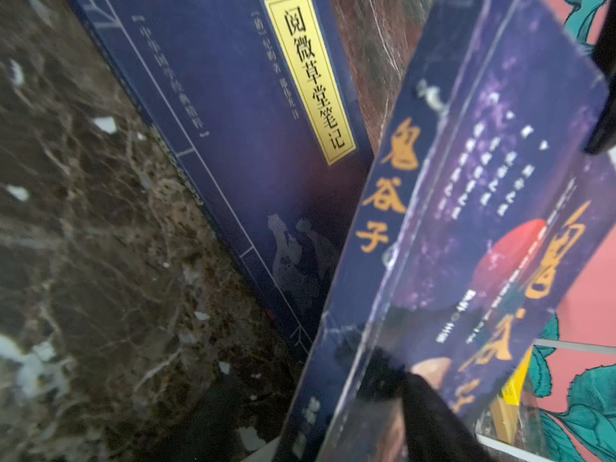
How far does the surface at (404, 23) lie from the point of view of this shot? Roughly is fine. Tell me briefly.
The surface at (404, 23) sits about 0.33 meters away.
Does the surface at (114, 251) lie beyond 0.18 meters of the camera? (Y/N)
N
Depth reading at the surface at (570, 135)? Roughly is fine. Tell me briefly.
Roughly 0.07 meters from the viewpoint.
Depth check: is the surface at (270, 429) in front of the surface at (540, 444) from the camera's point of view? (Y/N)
Y
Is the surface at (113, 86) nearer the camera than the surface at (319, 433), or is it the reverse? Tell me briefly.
Closer: the surface at (319, 433)
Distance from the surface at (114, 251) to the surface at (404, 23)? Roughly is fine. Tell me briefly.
0.40 meters or so.
